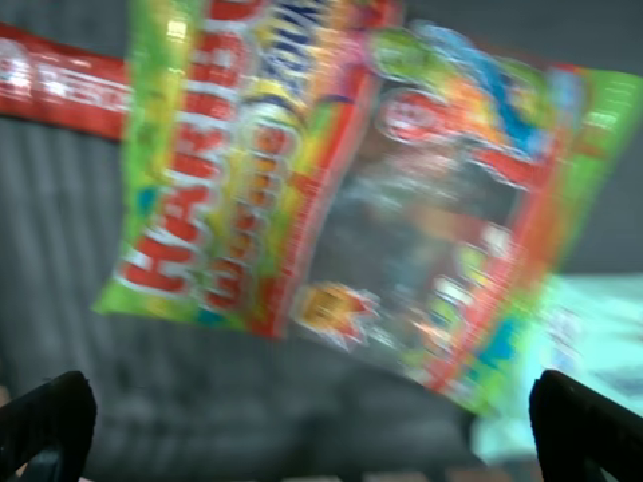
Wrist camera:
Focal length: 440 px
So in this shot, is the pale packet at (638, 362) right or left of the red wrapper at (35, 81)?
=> right
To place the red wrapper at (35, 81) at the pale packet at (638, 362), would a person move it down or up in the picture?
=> down
